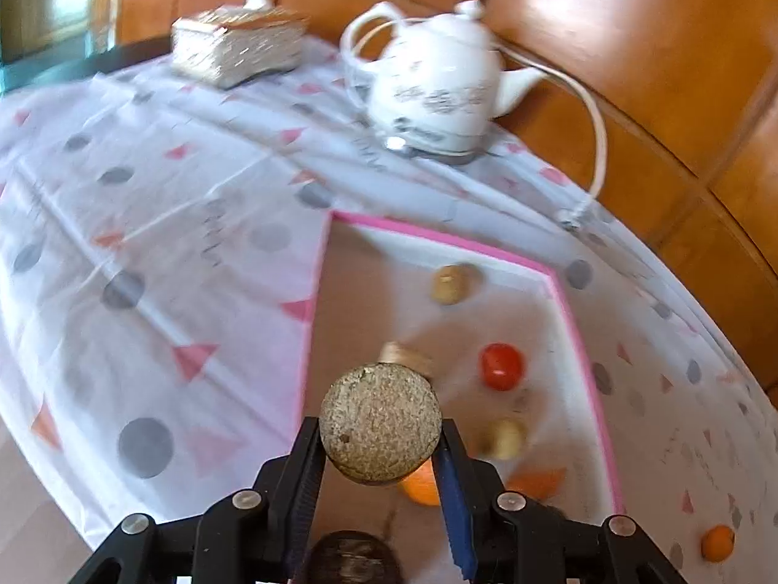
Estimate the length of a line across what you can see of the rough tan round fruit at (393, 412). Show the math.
Actual size ≈ 3.5 cm
Edge pixels: (330, 458), (431, 386)
Size in pixels = √((431 - 330)² + (458 - 386)²) = 124 px
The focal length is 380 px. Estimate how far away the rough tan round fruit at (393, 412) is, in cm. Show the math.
Distance from the camera = focal length × actual size / size in pixels = 380 × 3.5 / 124 = 10.7 cm
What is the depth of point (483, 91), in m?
0.341
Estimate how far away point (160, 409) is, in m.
0.167
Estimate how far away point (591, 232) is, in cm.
44.2
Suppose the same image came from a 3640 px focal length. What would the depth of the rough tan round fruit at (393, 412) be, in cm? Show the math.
Distance from the camera = focal length × actual size / size in pixels = 3640 × 3.5 / 124 = 102.7 cm
